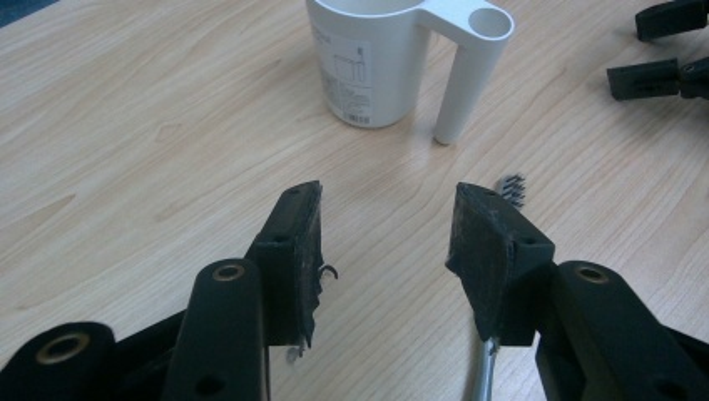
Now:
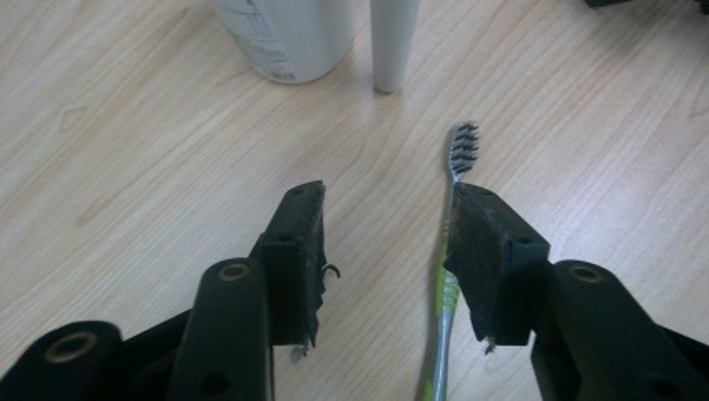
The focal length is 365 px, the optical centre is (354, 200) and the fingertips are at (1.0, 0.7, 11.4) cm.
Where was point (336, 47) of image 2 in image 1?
[406, 102]
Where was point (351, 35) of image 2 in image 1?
[417, 96]
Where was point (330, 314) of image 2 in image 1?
[378, 332]
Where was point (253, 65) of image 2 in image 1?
[333, 108]
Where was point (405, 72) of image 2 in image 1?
[460, 130]
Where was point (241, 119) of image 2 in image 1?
[315, 150]
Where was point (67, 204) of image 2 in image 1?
[149, 202]
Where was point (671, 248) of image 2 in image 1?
[700, 309]
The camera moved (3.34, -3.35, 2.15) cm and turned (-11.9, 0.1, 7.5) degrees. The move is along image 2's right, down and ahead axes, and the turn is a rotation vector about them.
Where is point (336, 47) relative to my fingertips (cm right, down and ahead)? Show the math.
In image 1: (406, 102)
Lens distortion: small
With the camera's turn undone = (406, 102) rotated by (11.9, -0.1, -7.5) degrees = (390, 8)
Disparity in x = 390 - 336 = 54 px
Pixels from centre = 390 - 354 = 36 px
Depth = (focal length · move right - pixels from centre · move ahead) / disparity = (365 · 3.34 - 36 · 2.15) / 54 = (1219.1 - 77.4) / 54 = 1141.7 / 54 = 21.1 cm
Right of the camera = (x - centre x) · depth / focal length = (336 - 354) · 21.1 / 365 = -1.0 cm
Down from the camera = (y - centre y) · depth / focal length = (47 - 200) · 21.1 / 365 = -8.8 cm
Offset = (right, down, depth) - fingertips = (-1.0, -8.8, 21.1) - (1.0, 0.7, 11.4) = (-2.0, -9.5, 9.7) cm
Between the fingers? no
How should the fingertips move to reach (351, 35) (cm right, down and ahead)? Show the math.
In image 1: (417, 96)
Lens distortion: small
With the camera's turn undone = (417, 96) rotated by (11.9, -0.1, -7.5) degrees = (401, -1)
Disparity in x = 401 - 351 = 50 px
Pixels from centre = 401 - 354 = 47 px
Depth = (focal length · move right - pixels from centre · move ahead) / disparity = (365 · 3.34 - 47 · 2.15) / 50 = (1219.1 - 101.05) / 50 = 1118.05 / 50 = 22.4 cm
Right of the camera = (x - centre x) · depth / focal length = (351 - 354) · 22.4 / 365 = -0.2 cm
Down from the camera = (y - centre y) · depth / focal length = (35 - 200) · 22.4 / 365 = -10.1 cm
Offset = (right, down, depth) - fingertips = (-0.2, -10.1, 22.4) - (1.0, 0.7, 11.4) = (-1.2, -10.8, 11.0) cm
Between the fingers? no
